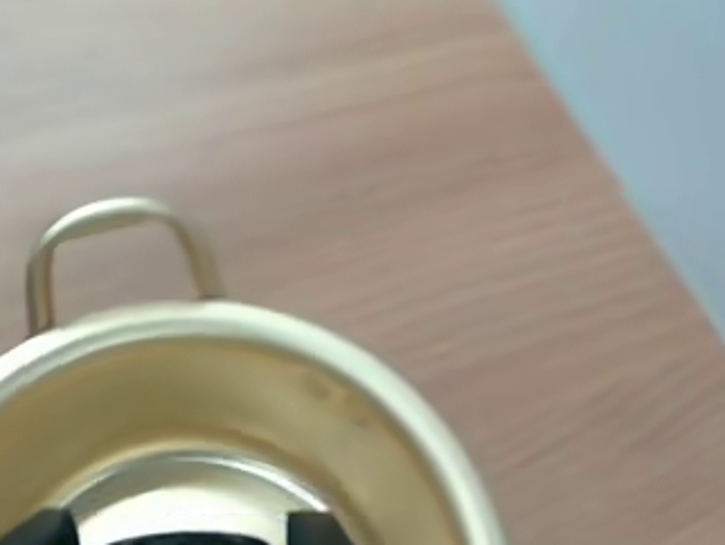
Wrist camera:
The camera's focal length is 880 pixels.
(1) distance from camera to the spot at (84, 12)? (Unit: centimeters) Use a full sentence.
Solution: The spot at (84, 12) has a depth from the camera of 52.0cm.
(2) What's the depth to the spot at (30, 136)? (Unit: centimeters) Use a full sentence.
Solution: The camera is separated from the spot at (30, 136) by 45.9cm.
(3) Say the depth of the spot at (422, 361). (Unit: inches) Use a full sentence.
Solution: From the viewpoint of this photo, the spot at (422, 361) is 16.5in away.
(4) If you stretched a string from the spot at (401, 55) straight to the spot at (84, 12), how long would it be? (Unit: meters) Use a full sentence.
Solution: Measured point to point, the spot at (401, 55) and the spot at (84, 12) are 0.193m apart.
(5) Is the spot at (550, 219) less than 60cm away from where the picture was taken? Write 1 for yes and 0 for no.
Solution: 1
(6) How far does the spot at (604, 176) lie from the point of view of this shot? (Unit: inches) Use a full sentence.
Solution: From where the picture was taken, the spot at (604, 176) is about 19.9in away.
